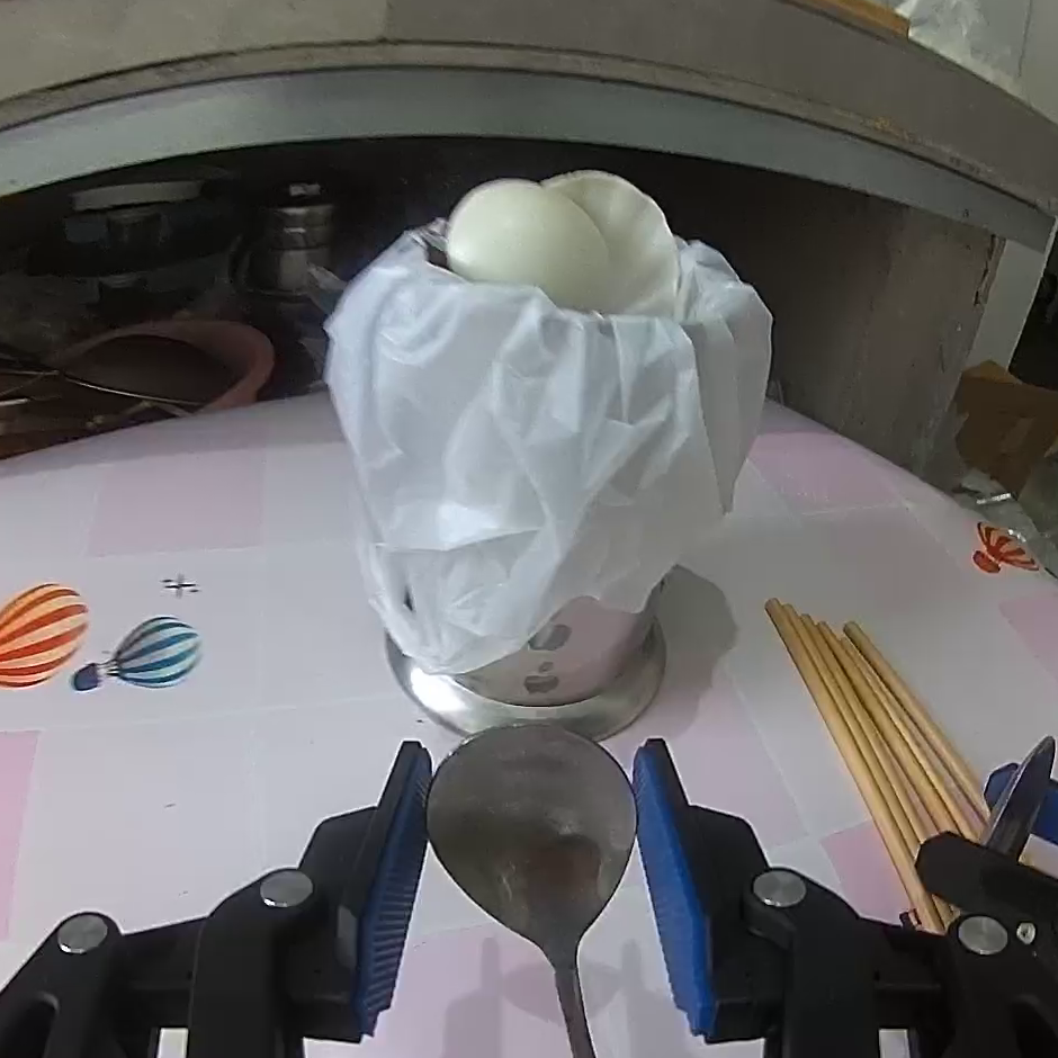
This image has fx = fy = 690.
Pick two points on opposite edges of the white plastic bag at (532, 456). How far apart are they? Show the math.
Physical span ≈ 11.3 cm
Edge pixels: (351, 449), (741, 465)
Span in the image = sqrt((741 - 351)^2 + (465 - 449)^2) = 390 px
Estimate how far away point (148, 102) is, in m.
0.237
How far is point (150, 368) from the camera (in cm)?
49.2
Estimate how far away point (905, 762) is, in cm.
26.2
